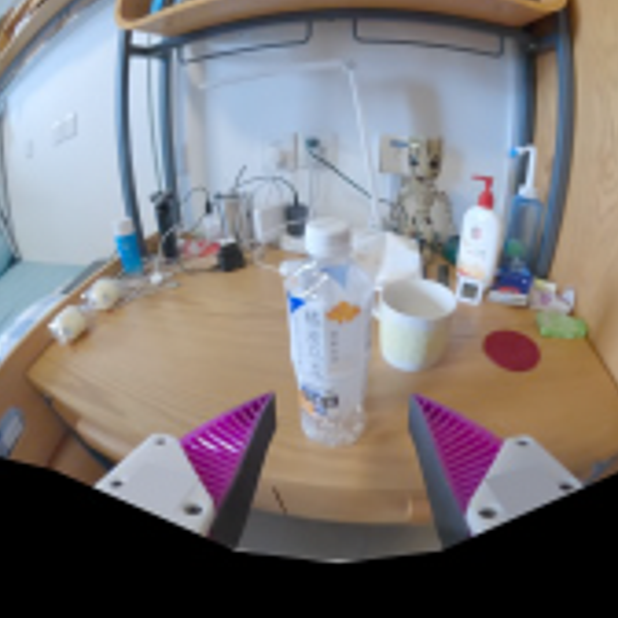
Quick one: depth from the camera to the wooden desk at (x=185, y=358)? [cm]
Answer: 40.5
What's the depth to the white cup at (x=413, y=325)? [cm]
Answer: 32.2
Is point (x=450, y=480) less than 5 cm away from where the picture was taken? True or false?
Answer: false
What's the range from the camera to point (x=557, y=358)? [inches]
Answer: 13.2
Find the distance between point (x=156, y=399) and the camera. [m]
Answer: 0.344
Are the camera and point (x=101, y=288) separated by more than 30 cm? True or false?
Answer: true
